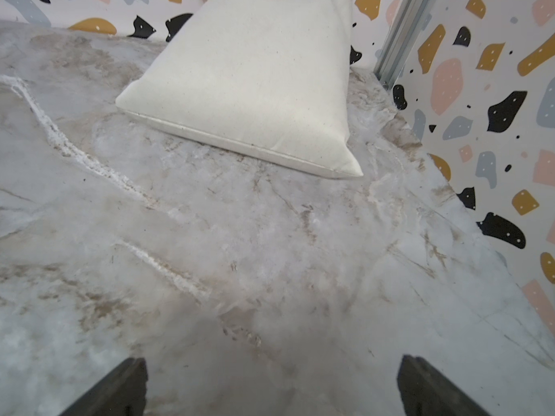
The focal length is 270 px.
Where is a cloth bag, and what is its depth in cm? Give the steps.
Pixel: (242, 88)
Opposite edges: (141, 76), (348, 76)
Apparent span = 348 - 141 = 207 px
Real span ~ 15.1 cm
Depth = focal length * real span / apparent span = 270 * 15.1 / 207 = 19.7 cm
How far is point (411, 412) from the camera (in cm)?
9.3
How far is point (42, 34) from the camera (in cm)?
29.4
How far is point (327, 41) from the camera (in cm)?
20.6
